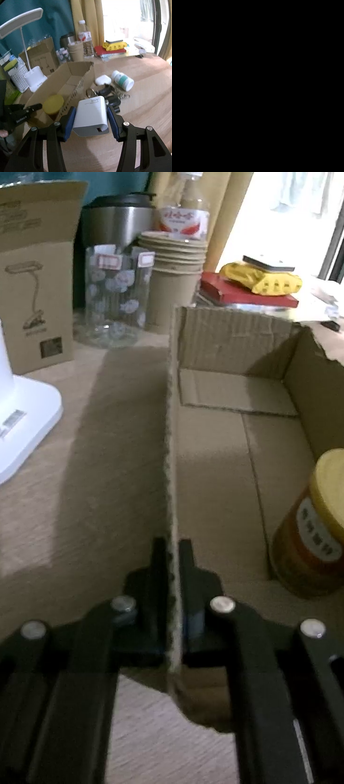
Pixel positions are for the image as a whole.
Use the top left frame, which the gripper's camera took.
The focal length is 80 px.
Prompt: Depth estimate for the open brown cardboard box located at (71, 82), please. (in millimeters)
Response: 316

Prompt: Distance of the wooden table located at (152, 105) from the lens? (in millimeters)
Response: 181

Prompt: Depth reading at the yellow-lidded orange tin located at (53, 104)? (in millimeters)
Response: 169

